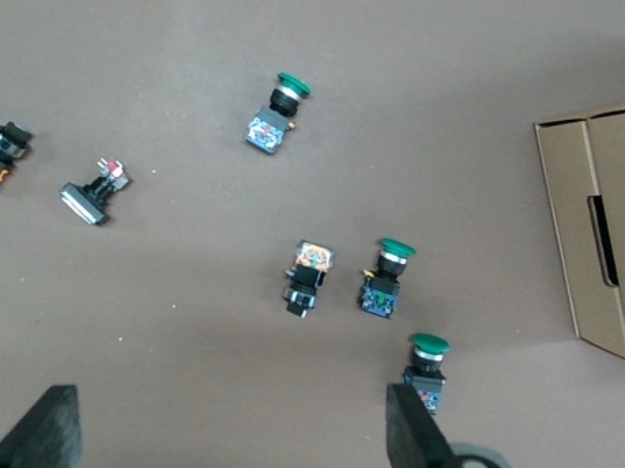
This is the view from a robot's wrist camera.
[request] In this camera frame, is the cardboard box near <620, 162> above or below where the gripper is pointing, i.e. should it move up or down?
[reply] up
[request] Given the gripper's current pointing direction, how far ahead of the fingertips is the cardboard box near <620, 162> (centimeters)?
[reply] 28.8 cm
[request] How far to the left or right of where the gripper is pointing is the cardboard box near <620, 162> (centimeters)?
[reply] right 31.4 cm
